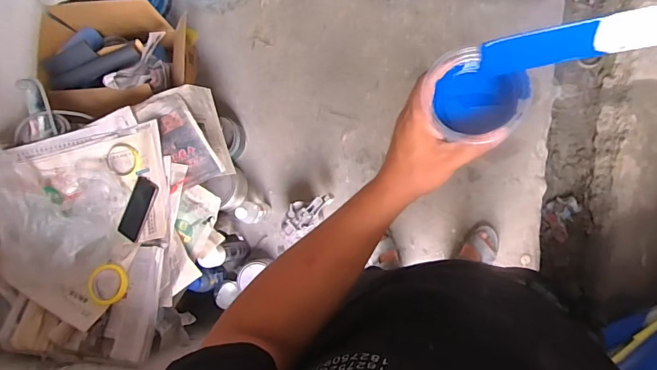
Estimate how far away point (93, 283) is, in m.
1.018
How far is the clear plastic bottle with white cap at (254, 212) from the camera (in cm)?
127.8
